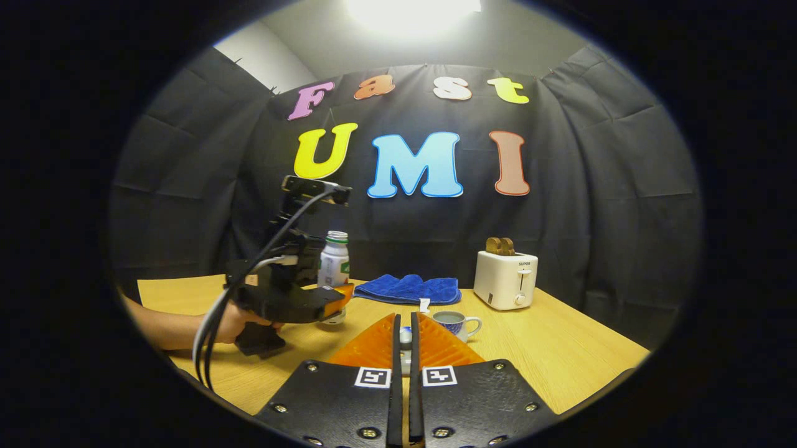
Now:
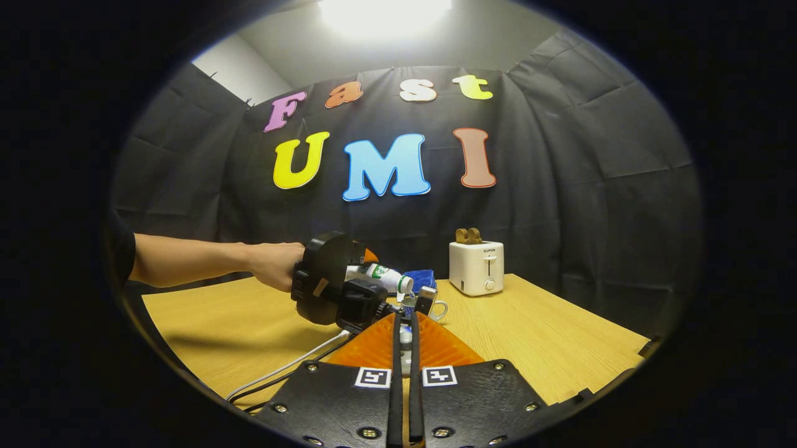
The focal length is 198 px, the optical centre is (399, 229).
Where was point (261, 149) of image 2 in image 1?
[284, 136]
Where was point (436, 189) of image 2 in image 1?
[468, 193]
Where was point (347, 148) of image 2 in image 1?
[376, 142]
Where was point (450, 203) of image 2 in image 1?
[481, 209]
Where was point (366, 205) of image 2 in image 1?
[392, 203]
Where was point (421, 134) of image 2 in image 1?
[455, 133]
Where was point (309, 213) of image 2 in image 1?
[330, 207]
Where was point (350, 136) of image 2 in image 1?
[379, 130]
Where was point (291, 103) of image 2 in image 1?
[318, 93]
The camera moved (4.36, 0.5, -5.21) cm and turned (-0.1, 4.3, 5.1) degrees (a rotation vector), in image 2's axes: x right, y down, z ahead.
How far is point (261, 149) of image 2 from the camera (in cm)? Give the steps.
Match in image 1: (284, 136)
Lens distortion: too large to triangulate
Depth ≈ 83.6 cm
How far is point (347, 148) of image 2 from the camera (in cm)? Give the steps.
Match in image 1: (376, 142)
Lens distortion: too large to triangulate
Depth ≈ 81.5 cm
